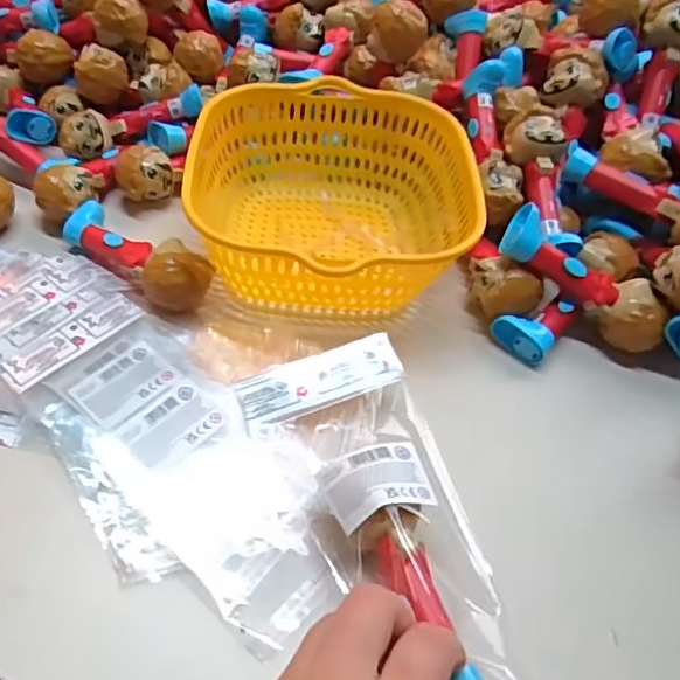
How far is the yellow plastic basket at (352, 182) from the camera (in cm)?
47.8
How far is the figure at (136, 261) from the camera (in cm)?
46.3
